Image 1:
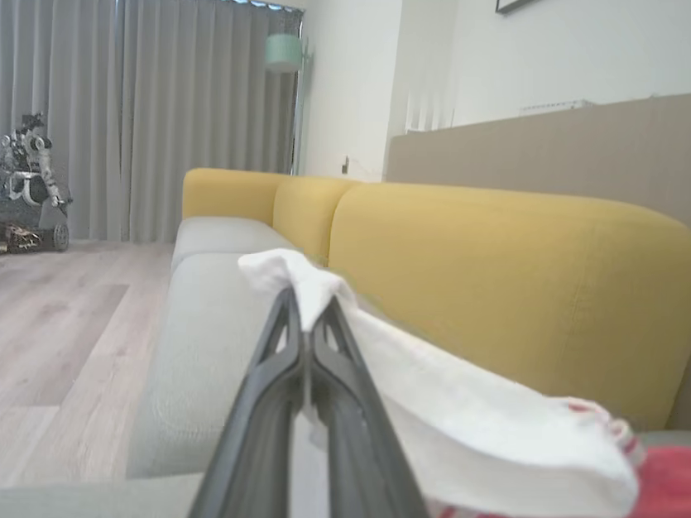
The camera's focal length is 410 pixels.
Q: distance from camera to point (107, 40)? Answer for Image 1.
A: About 304.6 centimeters
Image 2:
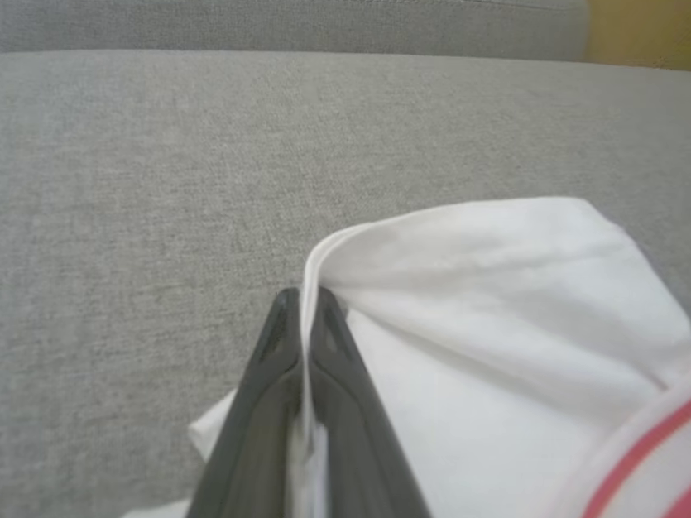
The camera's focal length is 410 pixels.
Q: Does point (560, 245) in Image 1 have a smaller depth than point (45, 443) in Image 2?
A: No
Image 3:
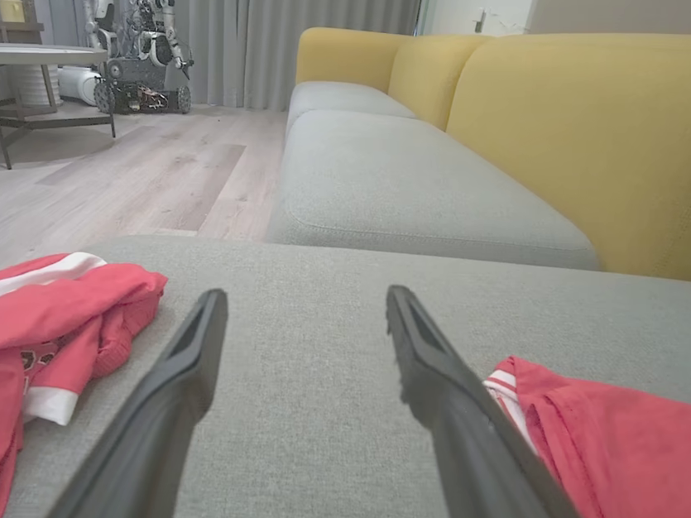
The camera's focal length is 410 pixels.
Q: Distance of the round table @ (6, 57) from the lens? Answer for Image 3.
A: About 147.5 centimeters
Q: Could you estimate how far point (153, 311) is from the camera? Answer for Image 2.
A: About 9.4 centimeters
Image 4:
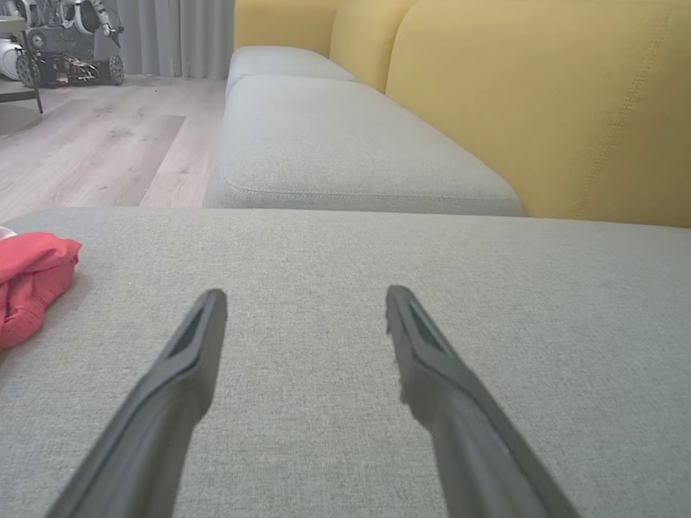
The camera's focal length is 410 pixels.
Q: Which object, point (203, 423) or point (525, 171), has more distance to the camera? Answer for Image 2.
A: Point (525, 171)
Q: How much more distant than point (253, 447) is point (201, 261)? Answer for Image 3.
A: About 18.9 centimeters
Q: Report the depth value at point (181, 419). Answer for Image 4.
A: About 7.2 centimeters
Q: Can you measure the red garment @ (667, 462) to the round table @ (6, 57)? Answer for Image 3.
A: About 219.2 centimeters
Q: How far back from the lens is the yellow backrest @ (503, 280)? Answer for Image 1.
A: About 74.9 centimeters
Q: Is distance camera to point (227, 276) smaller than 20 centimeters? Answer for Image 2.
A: Yes
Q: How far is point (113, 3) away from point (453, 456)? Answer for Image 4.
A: About 398.7 centimeters
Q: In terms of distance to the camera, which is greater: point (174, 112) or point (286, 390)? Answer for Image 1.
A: Point (174, 112)
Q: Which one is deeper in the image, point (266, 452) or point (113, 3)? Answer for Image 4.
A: Point (113, 3)
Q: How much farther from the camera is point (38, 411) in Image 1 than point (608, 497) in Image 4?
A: 76.4 centimeters
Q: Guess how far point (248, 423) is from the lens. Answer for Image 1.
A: About 6.4 centimeters
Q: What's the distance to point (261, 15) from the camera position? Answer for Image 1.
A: About 343.1 centimeters
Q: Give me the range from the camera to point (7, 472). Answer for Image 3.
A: About 19.1 centimeters
